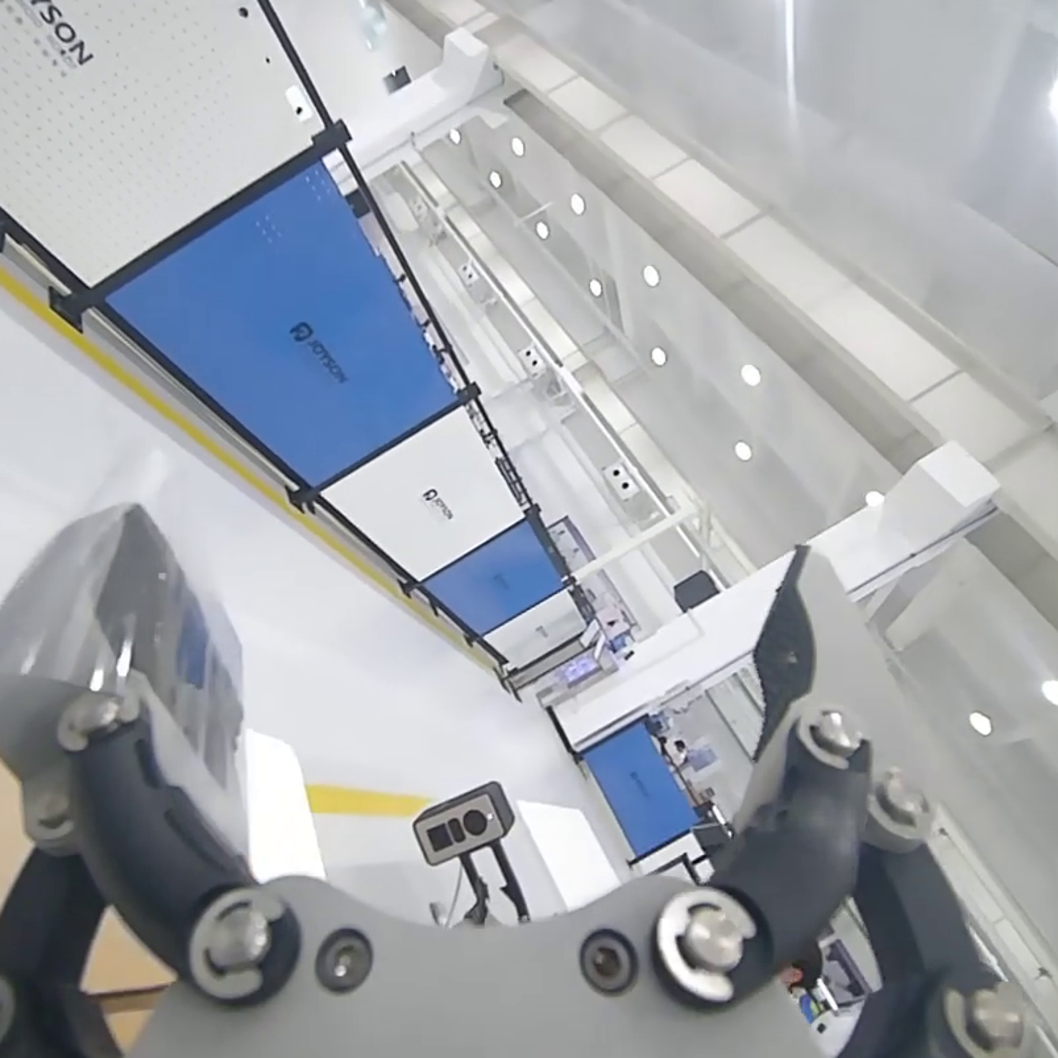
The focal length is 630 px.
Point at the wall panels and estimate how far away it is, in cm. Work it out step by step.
Position in the image: (282, 336)
Endpoints: (205, 400), (392, 276)
Apparent size = sqrt((392 - 205)^2 + (400 - 276)^2) = 224 px
True size ≈ 94.5 cm
Distance from the camera = focal length * true size / apparent size = 630 * 94.5 / 224 = 265.8 cm
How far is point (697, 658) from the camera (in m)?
7.32
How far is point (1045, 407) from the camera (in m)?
6.60
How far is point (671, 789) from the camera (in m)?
7.01
